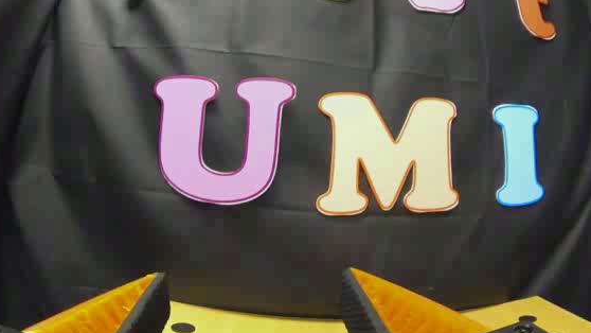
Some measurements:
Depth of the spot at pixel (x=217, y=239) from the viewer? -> 71.1 cm.
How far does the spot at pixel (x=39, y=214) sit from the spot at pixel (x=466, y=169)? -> 104.3 cm.
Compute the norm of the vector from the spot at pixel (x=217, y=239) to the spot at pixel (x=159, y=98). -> 37.5 cm.
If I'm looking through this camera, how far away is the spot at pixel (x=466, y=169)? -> 72.1 cm.
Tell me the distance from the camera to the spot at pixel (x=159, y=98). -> 68.7 cm.
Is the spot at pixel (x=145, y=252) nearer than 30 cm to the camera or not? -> Nope.
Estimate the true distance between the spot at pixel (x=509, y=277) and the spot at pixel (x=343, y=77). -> 72.9 cm.
